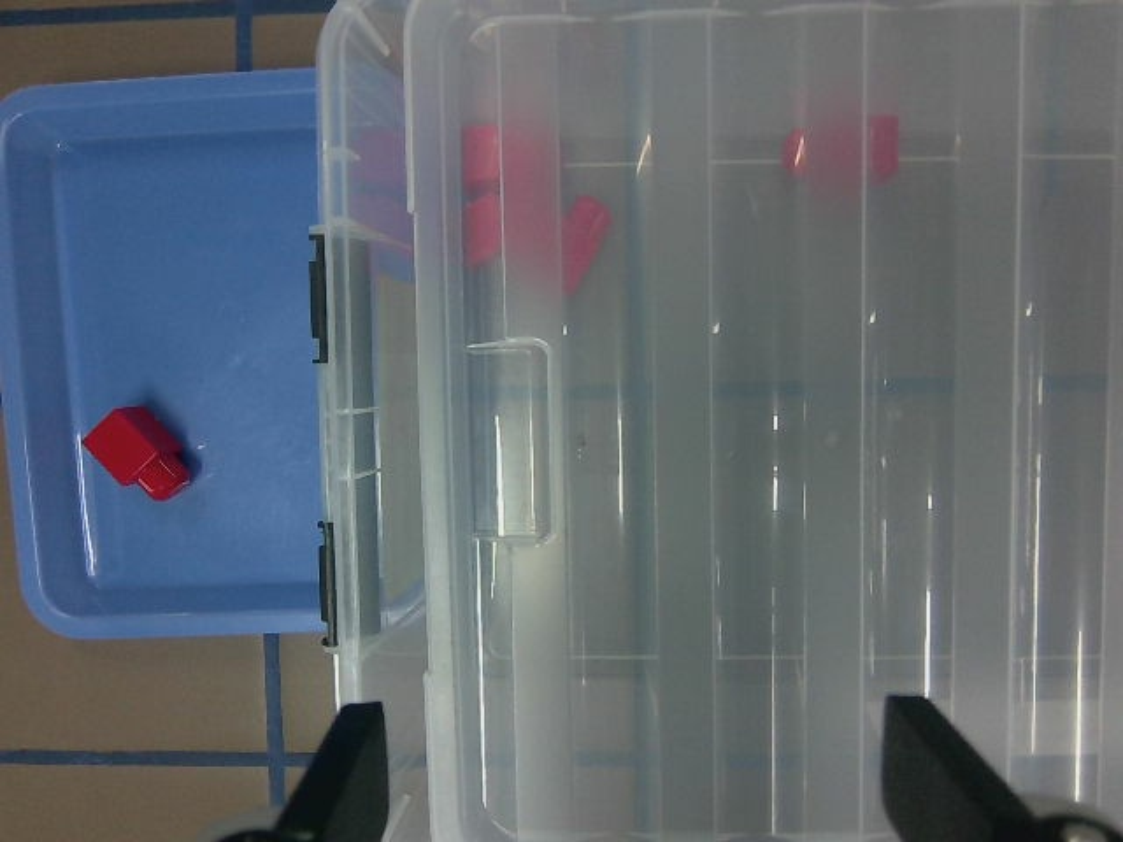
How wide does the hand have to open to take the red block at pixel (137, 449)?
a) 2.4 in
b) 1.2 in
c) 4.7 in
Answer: a)
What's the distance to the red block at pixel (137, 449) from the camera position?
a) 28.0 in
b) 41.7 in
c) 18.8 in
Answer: c)
